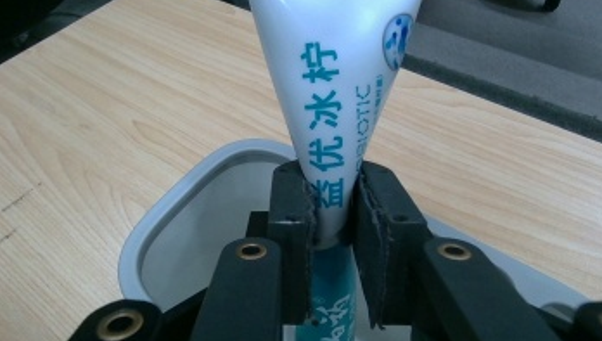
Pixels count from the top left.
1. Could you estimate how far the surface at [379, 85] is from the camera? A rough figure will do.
Around 8 cm
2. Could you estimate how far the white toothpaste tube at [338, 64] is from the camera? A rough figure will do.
Around 7 cm
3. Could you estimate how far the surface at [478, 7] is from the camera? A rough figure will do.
Around 150 cm
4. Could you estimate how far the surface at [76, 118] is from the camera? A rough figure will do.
Around 31 cm
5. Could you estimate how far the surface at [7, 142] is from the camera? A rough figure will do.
Around 29 cm
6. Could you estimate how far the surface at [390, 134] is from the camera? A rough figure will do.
Around 30 cm
